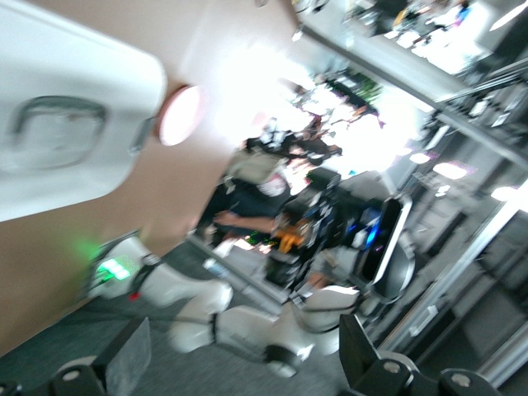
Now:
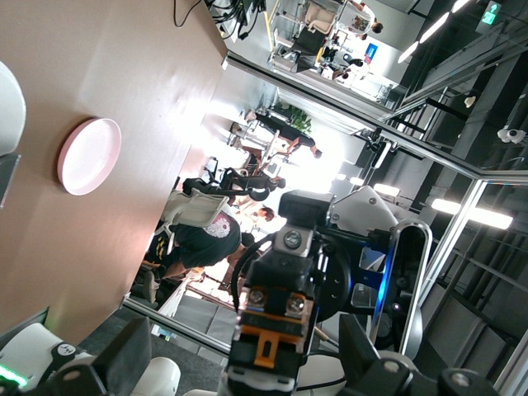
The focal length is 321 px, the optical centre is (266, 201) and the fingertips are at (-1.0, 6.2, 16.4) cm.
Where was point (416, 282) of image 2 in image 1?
[390, 235]
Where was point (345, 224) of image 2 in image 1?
[355, 192]
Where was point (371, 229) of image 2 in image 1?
[370, 198]
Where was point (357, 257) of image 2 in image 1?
[359, 215]
